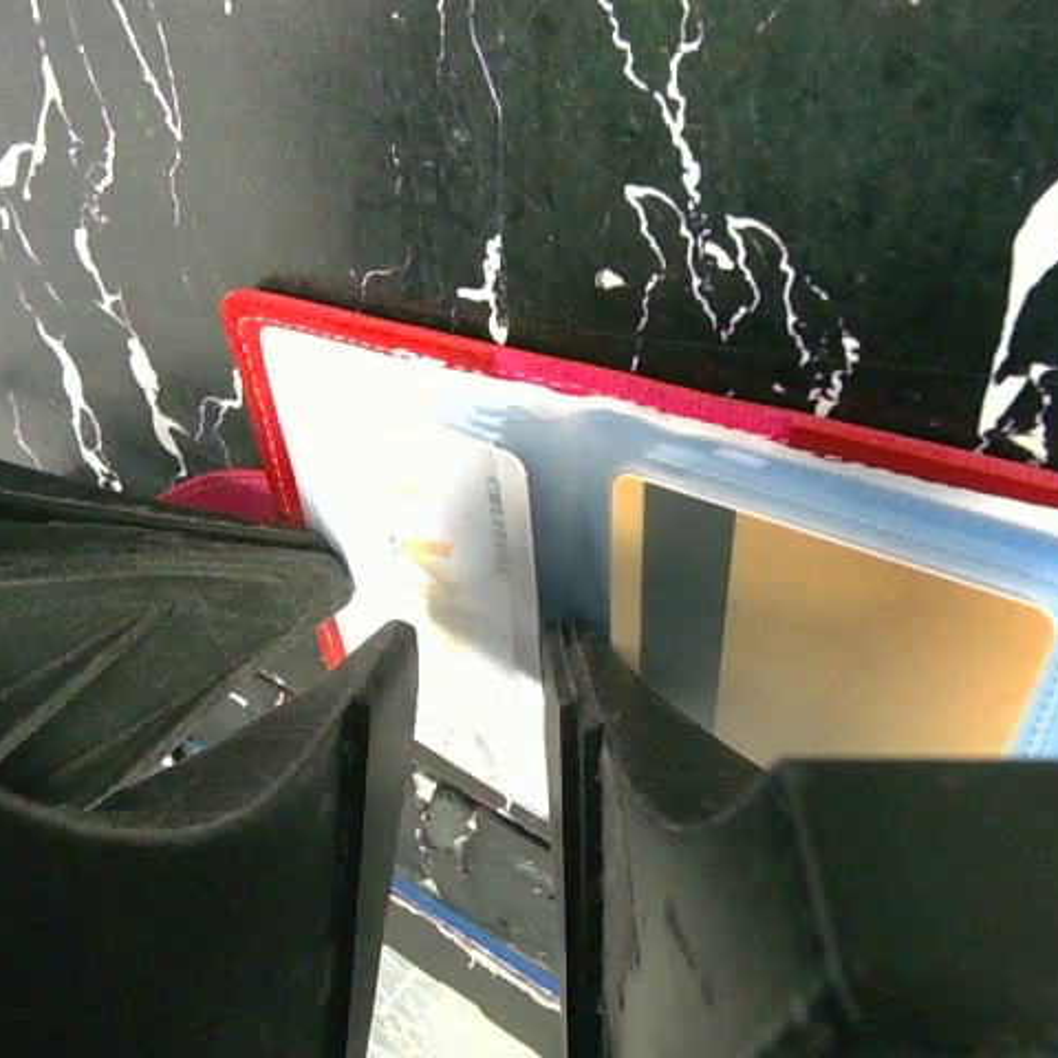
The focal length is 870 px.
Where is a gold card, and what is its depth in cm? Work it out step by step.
Location: (801, 644)
Opposite edges: (612, 589), (1020, 724)
Size in pixels = √((1020 − 612)² + (724 − 589)²) = 430 px
Physical size ≈ 5.6 cm
Depth = focal length × physical size / size in pixels = 870 × 5.6 / 430 = 11.3 cm
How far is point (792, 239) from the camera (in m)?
0.095
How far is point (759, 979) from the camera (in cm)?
3.9
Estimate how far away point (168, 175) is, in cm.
14.7
